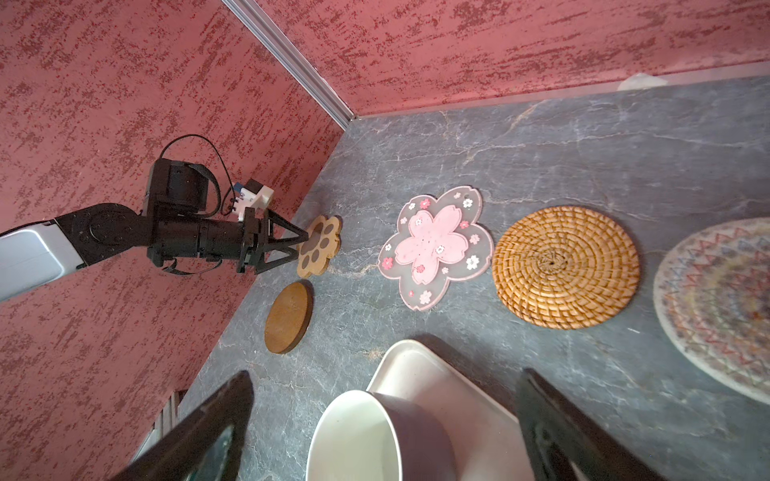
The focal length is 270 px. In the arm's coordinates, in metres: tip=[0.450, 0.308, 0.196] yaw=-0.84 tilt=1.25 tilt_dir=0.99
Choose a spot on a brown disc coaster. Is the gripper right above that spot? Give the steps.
Brown disc coaster: pixel (565, 261)
Spot straight below the gripper: (524, 432)
Offset right in the picture ≈ 0.073 m
Offset up in the picture ≈ 0.107 m
Picture right, in the arm's axes = (cos(yaw), sin(yaw)) = (cos(-0.84), sin(-0.84)) = (0.667, -0.745)
Picture up, in the arm's axes = (-sin(yaw), cos(yaw)) = (0.745, 0.667)
Move = offset right · picture right + offset up · picture up = 0.073 · (0.667, -0.745) + 0.107 · (0.745, 0.667) = (0.128, 0.017) m
Target = tip + move = (0.450, 0.308) + (0.128, 0.017) = (0.578, 0.325) m
Length of the move = √(0.128² + 0.017²) = 0.129 m
Lined up (within 0.02 m)? 0.129 ≥ 0.02, so no
